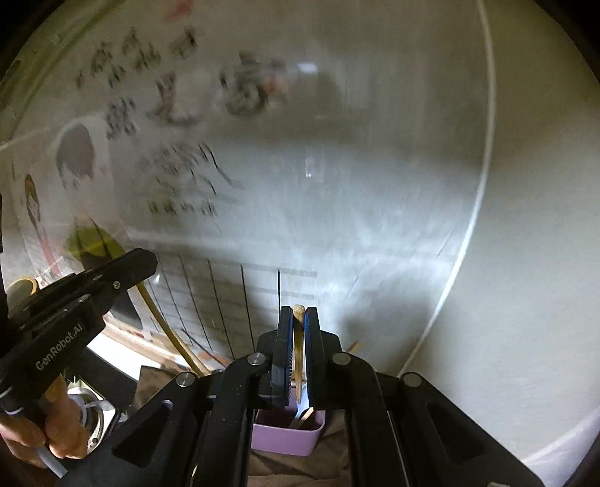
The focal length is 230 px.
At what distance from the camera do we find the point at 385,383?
2.53 inches

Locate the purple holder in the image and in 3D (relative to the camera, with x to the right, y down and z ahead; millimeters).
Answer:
(285, 436), at (-19, 257, 249)

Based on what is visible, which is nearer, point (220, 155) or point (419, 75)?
point (419, 75)

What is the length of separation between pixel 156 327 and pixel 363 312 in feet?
1.187

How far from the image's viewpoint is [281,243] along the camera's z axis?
8.62 inches

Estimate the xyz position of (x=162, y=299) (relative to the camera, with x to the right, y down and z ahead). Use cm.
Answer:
(-20.9, 6.9, 30.4)

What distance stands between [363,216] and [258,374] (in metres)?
0.158

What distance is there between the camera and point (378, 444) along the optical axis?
0.124ft

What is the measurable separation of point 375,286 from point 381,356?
5.03 inches

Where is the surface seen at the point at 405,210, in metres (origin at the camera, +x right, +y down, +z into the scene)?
(0.092, -0.037, 0.180)

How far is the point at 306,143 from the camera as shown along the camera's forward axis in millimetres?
168

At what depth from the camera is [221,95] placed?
0.154 meters

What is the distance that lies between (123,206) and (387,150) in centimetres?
30.5

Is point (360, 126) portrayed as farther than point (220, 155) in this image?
No

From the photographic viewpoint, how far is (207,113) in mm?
163

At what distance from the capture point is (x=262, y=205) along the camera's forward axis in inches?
7.95

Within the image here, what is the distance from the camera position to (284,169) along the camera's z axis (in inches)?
7.17

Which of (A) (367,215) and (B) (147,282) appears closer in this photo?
(A) (367,215)
